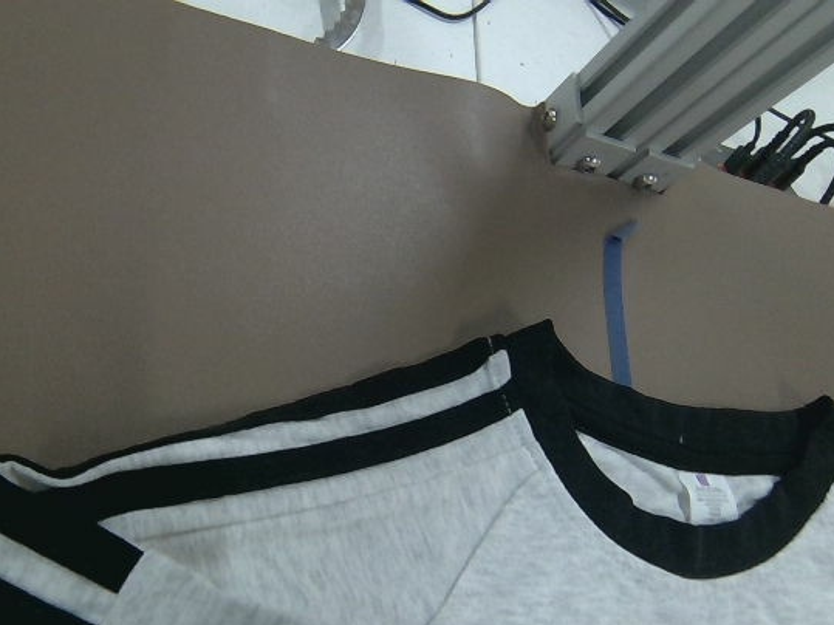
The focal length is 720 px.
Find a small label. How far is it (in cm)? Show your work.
Position in the image: (710, 495)
Edges: (704, 473), (714, 522)
Size in pixels = √((714 − 704)² + (522 − 473)²) = 50 px
Actual size ≈ 2.0 cm
Distance from the camera = focal length × actual size / size in pixels = 720 × 2.0 / 50 = 28.8 cm
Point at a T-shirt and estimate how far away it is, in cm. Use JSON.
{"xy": [491, 542], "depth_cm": 25.4}
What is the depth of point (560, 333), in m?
0.298
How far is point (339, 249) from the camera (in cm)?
26.9
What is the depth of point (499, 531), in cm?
25.6
